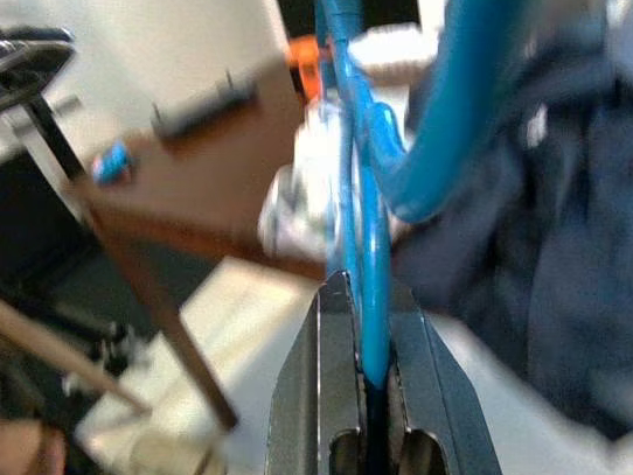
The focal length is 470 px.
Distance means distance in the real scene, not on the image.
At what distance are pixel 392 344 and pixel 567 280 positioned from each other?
0.221 metres

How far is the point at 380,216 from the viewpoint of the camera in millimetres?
76

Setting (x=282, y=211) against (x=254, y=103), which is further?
(x=254, y=103)

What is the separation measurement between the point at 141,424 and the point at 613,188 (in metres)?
1.174

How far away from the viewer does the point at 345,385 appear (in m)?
0.072

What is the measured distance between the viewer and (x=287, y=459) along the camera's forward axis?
0.065 m

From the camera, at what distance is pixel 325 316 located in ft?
0.279

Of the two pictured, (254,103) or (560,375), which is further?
(254,103)

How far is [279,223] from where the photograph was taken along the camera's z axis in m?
0.393

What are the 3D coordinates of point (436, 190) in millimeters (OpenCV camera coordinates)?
(15, -6, 60)

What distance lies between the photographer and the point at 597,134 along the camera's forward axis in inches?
12.86

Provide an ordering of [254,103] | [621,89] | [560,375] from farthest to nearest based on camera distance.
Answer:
[254,103]
[621,89]
[560,375]

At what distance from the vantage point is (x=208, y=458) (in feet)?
3.384

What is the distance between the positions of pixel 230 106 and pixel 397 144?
0.792 m

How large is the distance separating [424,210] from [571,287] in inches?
9.10

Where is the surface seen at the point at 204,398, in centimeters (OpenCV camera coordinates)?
(-23.8, 34.4, 102.9)

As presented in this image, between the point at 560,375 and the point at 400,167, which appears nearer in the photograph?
the point at 400,167

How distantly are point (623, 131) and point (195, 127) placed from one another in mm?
629

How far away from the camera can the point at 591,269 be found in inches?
10.24

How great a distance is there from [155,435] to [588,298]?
1082 millimetres

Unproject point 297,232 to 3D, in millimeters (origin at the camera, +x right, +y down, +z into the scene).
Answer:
(-15, -4, 387)

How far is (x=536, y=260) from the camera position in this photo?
0.278m

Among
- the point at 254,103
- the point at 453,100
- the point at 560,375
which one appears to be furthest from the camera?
the point at 254,103
